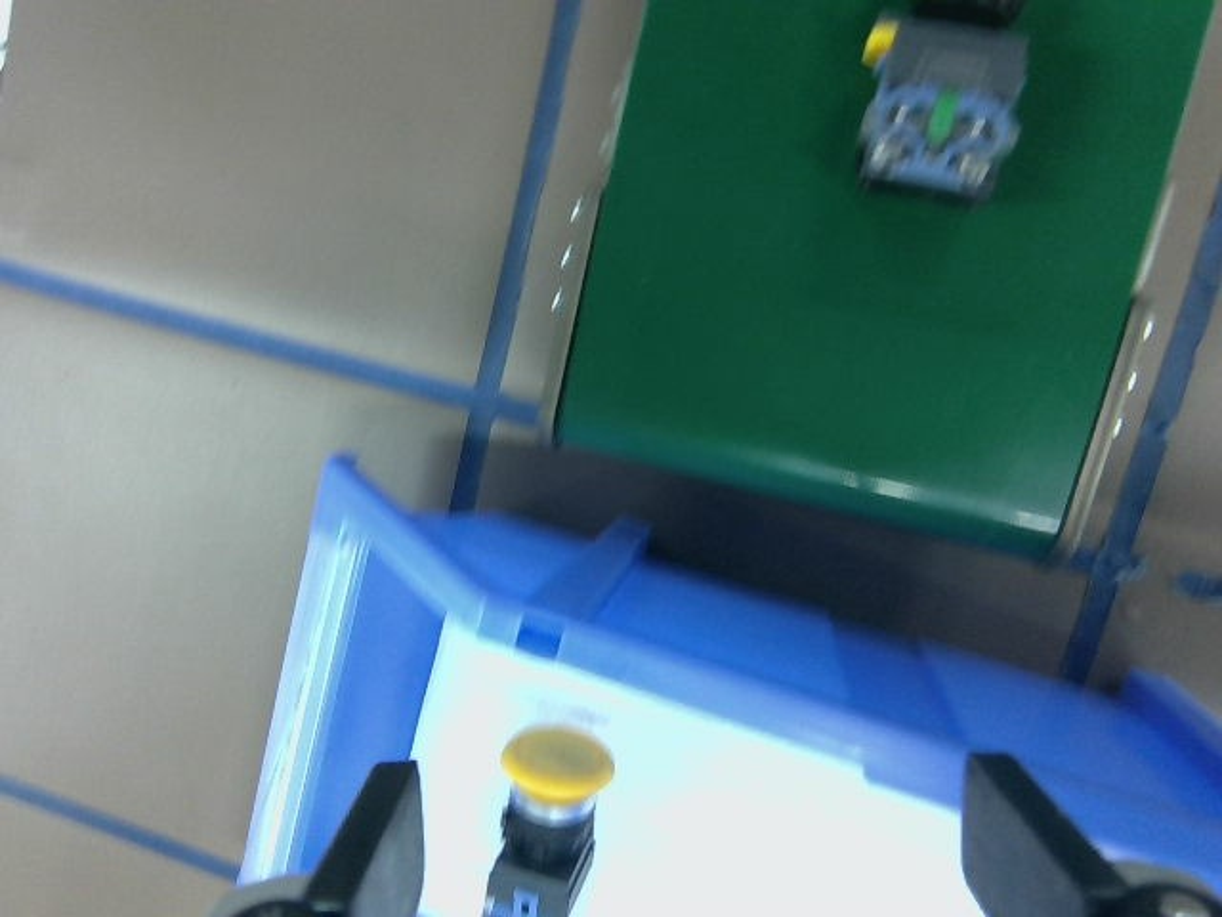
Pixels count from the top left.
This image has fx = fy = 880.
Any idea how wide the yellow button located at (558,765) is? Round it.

approximately 4 cm

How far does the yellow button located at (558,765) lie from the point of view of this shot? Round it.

approximately 31 cm

